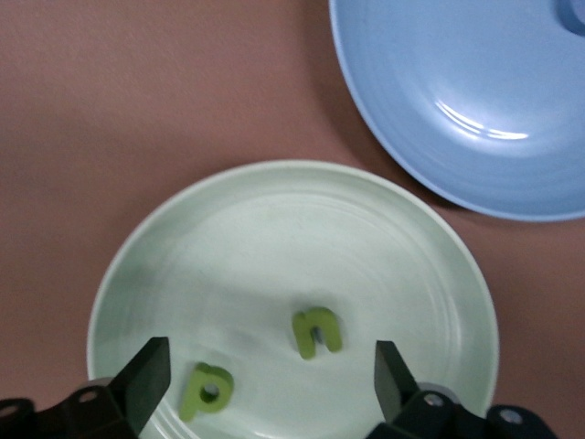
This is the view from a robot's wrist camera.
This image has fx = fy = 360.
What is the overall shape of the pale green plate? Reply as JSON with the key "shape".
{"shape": "round"}
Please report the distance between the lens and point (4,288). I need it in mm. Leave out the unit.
188
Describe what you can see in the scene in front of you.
A pale green plate sits on a brownish surface, with two small green letter-shaped pieces on it that look like an 'n' and a 'p'. Part of a glossy blue dish is visible at the upper right. My two black gripper fingers reach in from the bottom corners.
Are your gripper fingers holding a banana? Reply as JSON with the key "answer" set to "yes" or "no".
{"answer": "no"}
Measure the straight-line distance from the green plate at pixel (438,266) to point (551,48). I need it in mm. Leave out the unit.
119
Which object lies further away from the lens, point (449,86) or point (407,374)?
point (449,86)
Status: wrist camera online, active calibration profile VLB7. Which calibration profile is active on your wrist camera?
Profile VLB7
